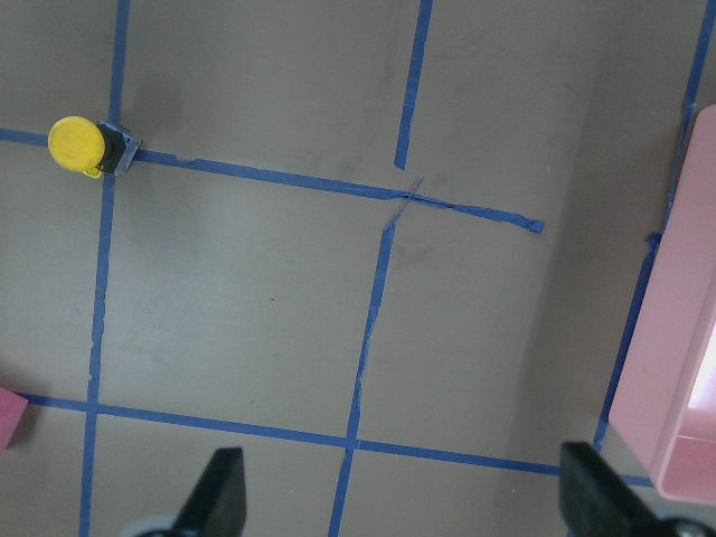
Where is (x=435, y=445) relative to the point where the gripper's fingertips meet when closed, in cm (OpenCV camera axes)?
(6.1, 11.0, 33.8)

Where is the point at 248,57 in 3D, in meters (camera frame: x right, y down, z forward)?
(-0.090, -0.174, 0.425)

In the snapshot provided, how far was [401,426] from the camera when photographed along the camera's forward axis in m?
0.493

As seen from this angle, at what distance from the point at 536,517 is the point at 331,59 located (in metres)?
0.473

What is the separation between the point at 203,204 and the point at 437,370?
10.19 inches

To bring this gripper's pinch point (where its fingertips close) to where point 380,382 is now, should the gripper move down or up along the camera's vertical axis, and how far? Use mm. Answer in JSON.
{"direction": "down", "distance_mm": 46}

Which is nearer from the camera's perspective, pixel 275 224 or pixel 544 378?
pixel 275 224

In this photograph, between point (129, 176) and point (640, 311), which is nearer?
point (129, 176)

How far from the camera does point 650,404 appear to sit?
42.7 cm

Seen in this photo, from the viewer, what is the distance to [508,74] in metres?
0.432

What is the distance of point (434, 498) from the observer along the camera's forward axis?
0.509 m

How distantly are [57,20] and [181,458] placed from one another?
0.395 metres

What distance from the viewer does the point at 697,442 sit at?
0.496 meters

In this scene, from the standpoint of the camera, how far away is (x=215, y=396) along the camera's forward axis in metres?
0.482

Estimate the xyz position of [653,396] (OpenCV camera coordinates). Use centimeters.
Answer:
(24.1, 10.3, 42.4)

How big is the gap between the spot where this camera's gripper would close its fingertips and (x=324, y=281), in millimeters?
310

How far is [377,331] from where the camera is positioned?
0.474m

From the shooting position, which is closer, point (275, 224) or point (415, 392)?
point (275, 224)

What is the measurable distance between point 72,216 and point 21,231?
0.047 metres

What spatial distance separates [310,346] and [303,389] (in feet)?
0.142

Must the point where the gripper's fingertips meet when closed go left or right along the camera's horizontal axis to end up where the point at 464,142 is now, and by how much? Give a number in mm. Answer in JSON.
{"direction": "right", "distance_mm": 78}

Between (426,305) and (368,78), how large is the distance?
20.2 cm

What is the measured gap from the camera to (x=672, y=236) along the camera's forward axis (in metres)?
0.442

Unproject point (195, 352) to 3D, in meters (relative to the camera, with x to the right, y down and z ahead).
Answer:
(-0.150, 0.075, 0.474)

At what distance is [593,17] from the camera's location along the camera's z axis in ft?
1.393
